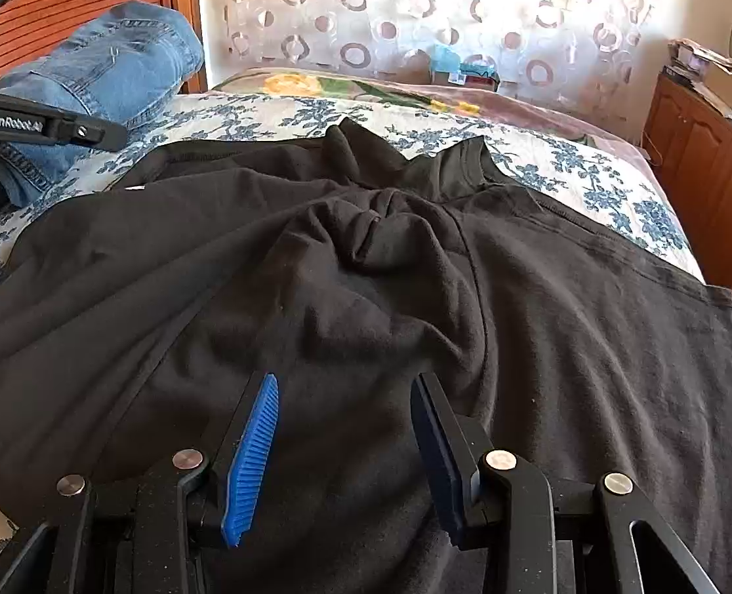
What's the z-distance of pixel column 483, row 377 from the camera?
15.4 centimetres
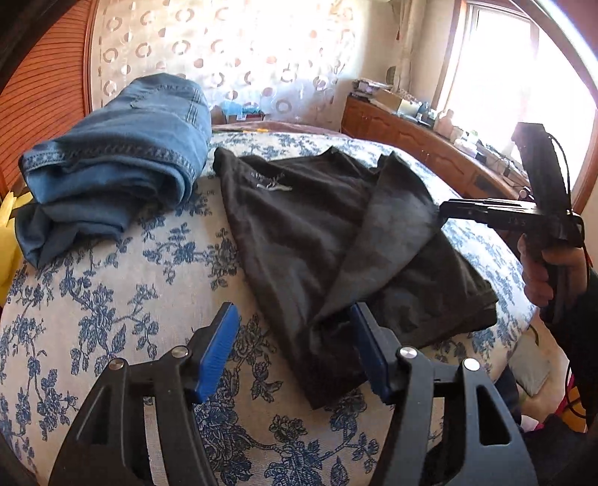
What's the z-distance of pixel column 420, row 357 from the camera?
6.8 centimetres
